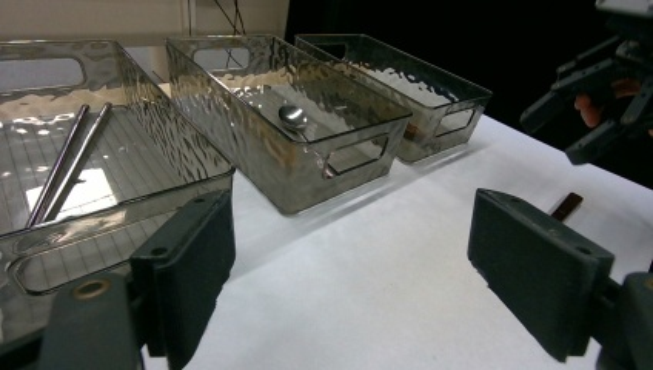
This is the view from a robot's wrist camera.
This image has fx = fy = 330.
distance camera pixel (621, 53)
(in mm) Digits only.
294
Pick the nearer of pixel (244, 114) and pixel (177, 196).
pixel (177, 196)
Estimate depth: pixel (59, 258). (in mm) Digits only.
220
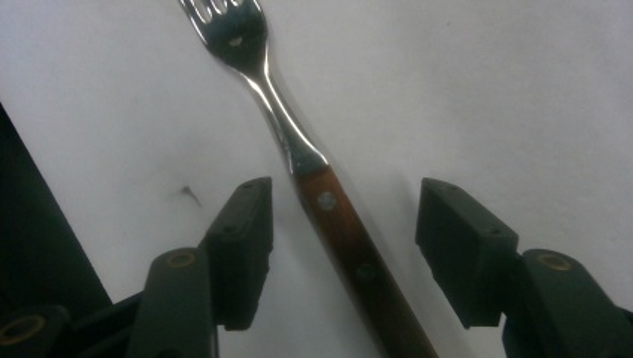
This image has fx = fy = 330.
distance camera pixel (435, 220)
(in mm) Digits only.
84
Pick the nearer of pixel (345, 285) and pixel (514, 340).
pixel (514, 340)
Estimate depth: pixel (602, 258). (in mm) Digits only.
115
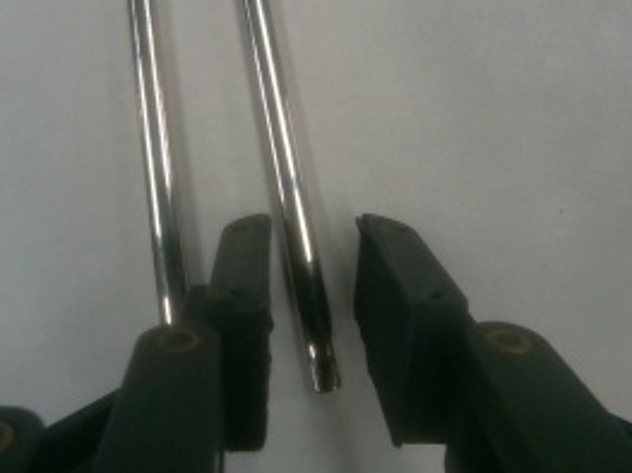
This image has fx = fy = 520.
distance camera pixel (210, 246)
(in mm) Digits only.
113
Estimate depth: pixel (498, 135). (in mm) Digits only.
118
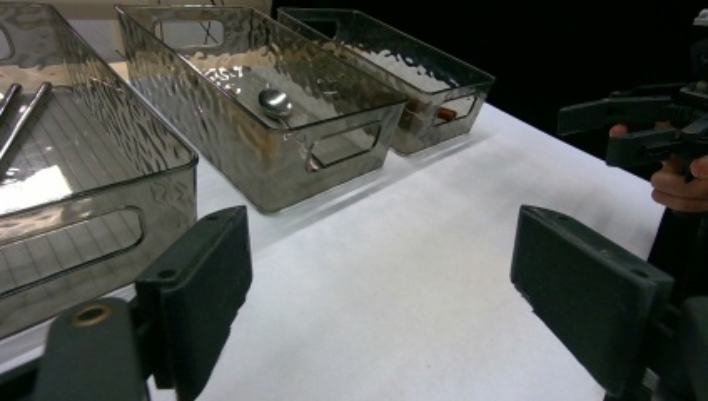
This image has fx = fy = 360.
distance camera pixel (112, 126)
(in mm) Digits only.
291
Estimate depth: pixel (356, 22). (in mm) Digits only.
572
